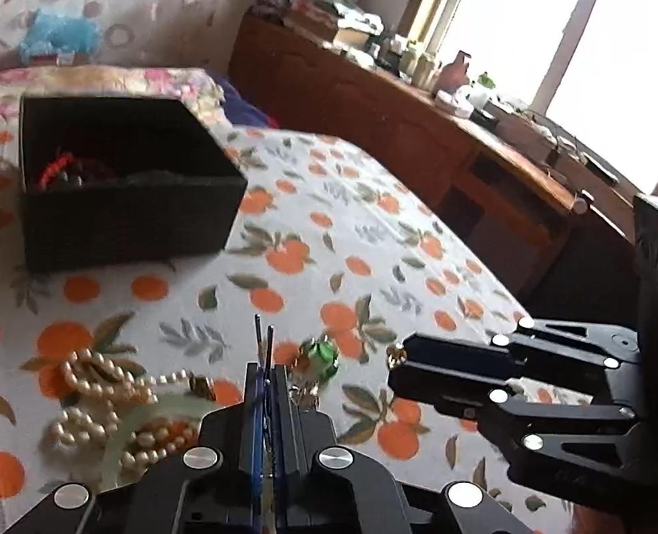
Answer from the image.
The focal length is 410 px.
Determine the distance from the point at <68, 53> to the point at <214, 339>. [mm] Somewhere around 1875 millimeters.
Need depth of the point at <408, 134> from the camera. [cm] I'd say 144.1 centimeters.
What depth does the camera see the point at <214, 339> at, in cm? About 21.0 centimeters from the camera.
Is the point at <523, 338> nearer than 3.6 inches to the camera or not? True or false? False
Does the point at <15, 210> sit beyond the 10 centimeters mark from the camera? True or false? True
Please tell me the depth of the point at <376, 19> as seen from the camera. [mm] About 1686 millimeters.
